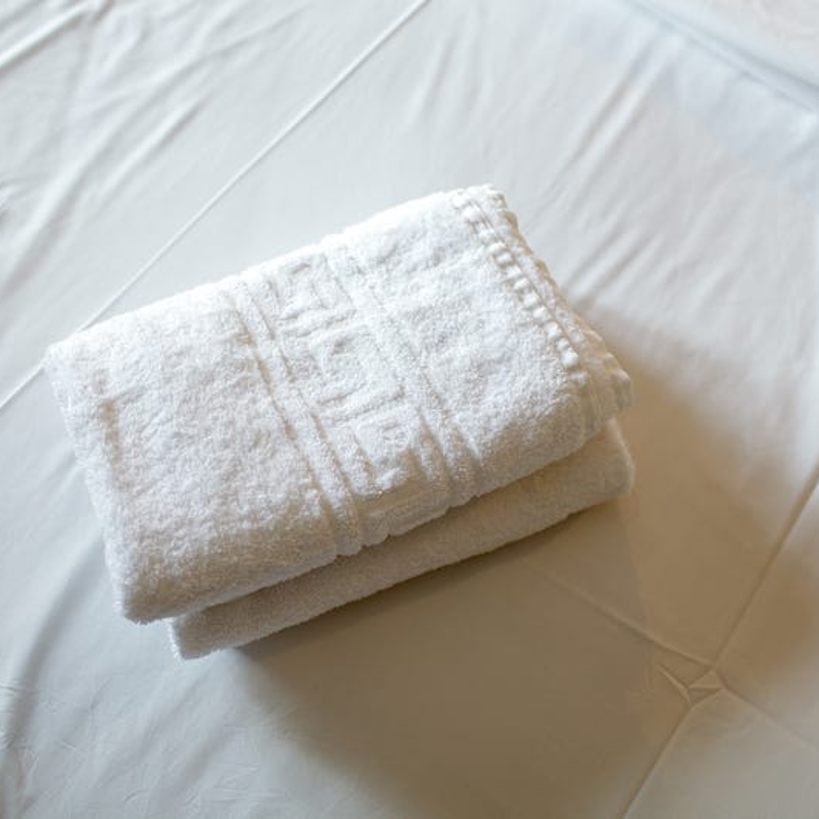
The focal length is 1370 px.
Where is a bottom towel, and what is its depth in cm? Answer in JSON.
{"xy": [419, 547], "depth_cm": 68.9}
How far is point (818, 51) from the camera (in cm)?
84.2
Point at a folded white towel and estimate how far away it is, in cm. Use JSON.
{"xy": [327, 399], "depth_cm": 67.8}
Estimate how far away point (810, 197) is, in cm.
83.3
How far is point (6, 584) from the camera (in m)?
0.725
